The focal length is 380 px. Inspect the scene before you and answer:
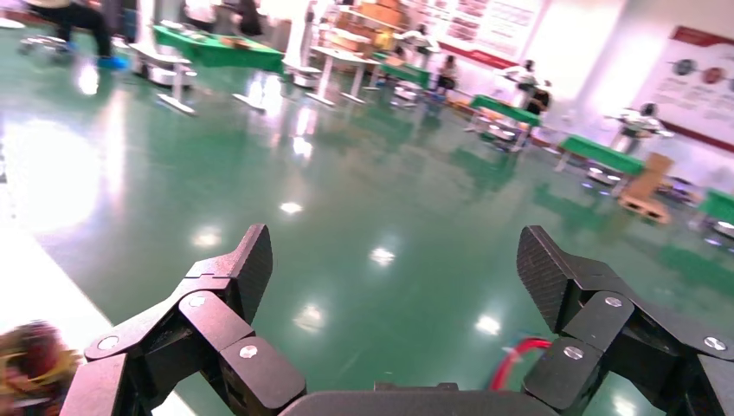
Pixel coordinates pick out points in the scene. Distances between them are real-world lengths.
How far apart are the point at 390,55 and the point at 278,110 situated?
2298mm

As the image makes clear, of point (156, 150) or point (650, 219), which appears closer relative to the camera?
point (156, 150)

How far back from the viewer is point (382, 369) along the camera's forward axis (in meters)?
1.213

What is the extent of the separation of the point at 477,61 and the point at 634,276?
124.84 inches

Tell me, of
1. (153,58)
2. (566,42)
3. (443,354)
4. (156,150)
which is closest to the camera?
(443,354)

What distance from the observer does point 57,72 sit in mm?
2774

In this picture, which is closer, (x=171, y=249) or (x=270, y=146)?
(x=171, y=249)

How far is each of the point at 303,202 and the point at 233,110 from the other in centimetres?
139.2

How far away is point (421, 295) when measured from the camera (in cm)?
157.2

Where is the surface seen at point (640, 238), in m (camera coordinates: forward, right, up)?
(2.615, 1.899, -0.185)

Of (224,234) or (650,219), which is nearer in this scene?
(224,234)

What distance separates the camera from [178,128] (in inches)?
95.39

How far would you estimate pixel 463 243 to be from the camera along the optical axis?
201.6 centimetres

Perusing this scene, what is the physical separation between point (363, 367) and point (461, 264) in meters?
0.823

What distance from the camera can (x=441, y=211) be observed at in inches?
89.68

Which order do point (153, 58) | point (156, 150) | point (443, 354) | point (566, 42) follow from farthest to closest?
point (566, 42), point (153, 58), point (156, 150), point (443, 354)

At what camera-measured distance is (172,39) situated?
8.280 feet

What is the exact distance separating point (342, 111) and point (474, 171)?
54.92 inches

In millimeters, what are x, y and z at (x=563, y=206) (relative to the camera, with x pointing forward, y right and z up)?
(2826, 1464, 42)

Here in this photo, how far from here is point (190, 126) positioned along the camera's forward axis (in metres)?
2.490

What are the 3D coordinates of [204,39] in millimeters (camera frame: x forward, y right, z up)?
(2593, -1138, 1195)

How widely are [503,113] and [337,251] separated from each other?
298.3cm

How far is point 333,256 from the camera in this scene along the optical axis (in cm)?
166.2
